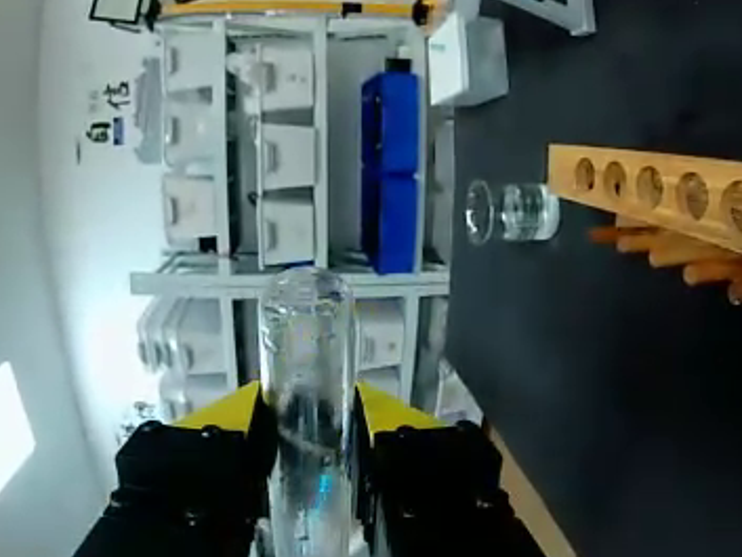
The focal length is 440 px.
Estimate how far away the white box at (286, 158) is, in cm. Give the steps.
True size ≈ 25.2 cm
Opposite edges: (286, 125), (286, 188)
Size in pixels = 188 − 125 = 63 px
Depth = focal length × true size ÷ size in pixels = 440 × 25.2 ÷ 63 = 176.0 cm
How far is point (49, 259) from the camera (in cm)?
246.1
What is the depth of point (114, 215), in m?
2.411
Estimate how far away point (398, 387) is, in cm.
205.9
